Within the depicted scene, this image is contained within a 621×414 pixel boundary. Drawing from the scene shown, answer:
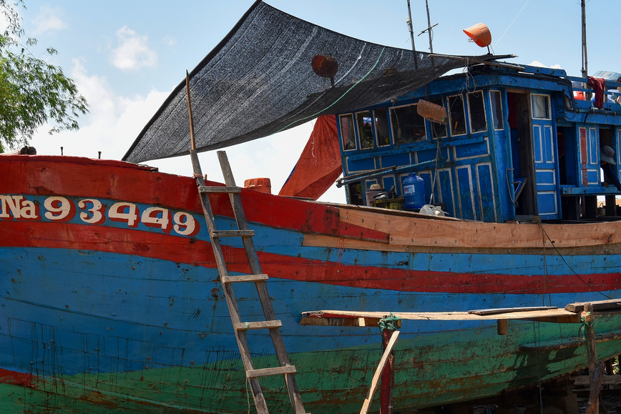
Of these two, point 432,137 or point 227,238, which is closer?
point 227,238

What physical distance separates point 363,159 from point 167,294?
5.13 m

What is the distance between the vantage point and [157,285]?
6.66m

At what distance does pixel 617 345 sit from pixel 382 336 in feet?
17.6

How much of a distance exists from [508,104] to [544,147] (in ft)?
2.52

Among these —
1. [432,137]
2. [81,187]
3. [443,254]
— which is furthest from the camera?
[432,137]

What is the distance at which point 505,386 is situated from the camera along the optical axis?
975cm

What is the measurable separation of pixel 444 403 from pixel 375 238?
257 centimetres

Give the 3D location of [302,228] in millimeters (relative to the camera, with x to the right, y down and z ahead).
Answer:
(-75, 202, 7349)

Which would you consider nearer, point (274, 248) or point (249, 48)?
point (274, 248)

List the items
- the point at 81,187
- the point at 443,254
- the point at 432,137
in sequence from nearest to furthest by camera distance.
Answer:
1. the point at 81,187
2. the point at 443,254
3. the point at 432,137

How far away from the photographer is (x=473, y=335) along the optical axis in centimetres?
892

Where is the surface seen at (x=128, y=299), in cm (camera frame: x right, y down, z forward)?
(-151, 77, 657)

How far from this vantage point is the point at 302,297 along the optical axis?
7392 millimetres

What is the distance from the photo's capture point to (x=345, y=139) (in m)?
11.4

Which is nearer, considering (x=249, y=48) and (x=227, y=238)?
(x=227, y=238)

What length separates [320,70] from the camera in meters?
9.53

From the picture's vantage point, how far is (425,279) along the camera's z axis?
330 inches

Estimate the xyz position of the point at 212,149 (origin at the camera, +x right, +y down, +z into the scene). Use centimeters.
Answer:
(-125, -73, 1022)

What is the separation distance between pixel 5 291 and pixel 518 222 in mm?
5869

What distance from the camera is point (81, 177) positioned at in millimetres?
6380

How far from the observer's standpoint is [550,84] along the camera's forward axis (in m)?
10.8

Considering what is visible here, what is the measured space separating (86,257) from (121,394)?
1.21m
